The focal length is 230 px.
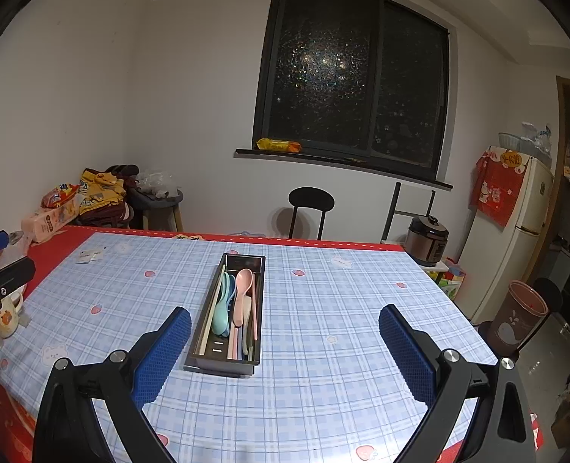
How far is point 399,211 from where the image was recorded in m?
1.501

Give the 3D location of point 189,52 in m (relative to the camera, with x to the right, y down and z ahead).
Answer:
(-0.555, -1.060, 0.984)

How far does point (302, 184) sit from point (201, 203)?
24.31 inches

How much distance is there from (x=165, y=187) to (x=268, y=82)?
0.847 meters

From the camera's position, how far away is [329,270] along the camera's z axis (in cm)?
57.0

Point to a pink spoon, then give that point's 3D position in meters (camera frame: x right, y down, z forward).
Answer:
(242, 292), at (-0.080, 0.114, 0.425)

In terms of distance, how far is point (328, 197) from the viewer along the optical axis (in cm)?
119.2

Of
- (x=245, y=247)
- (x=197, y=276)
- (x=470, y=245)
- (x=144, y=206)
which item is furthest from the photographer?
(x=470, y=245)

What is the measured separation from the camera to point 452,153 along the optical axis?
135.5 cm

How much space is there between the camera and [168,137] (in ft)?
3.860

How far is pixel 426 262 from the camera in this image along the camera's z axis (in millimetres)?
1239

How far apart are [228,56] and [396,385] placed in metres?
1.539

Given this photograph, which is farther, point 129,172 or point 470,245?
point 470,245

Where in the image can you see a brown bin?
[518, 316]

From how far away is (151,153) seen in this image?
119.5cm

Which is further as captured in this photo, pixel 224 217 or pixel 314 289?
pixel 224 217

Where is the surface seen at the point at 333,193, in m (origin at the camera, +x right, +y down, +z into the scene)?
(0.298, -0.238, 1.414)

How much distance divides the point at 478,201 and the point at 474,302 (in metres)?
0.788

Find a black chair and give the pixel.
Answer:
(311, 198)

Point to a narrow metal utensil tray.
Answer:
(259, 311)

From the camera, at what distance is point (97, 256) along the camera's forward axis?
0.476 m
